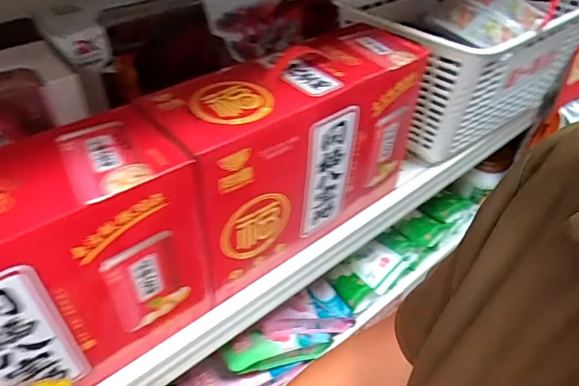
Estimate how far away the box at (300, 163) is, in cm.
57.4
